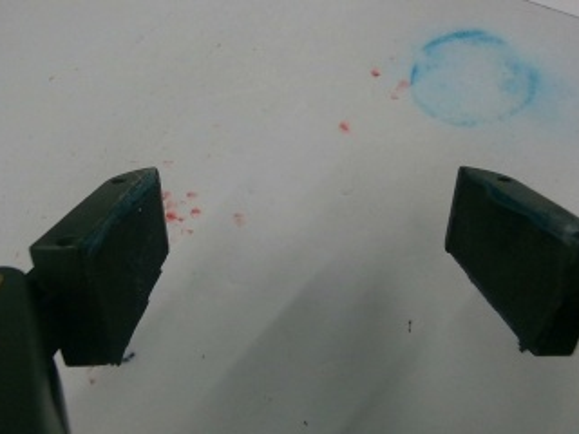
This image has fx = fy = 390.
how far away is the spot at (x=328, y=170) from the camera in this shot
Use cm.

15.0

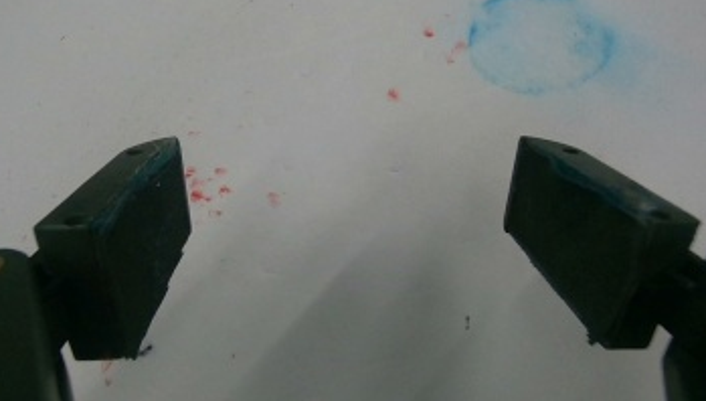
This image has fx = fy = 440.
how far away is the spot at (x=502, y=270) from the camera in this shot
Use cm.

12.5

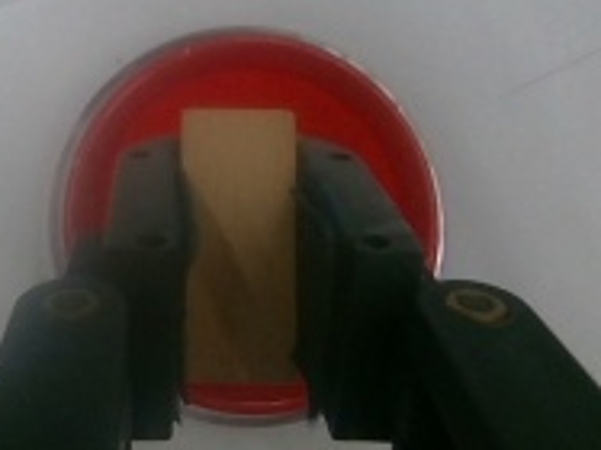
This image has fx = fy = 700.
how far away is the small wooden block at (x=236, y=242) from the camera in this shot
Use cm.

9.5

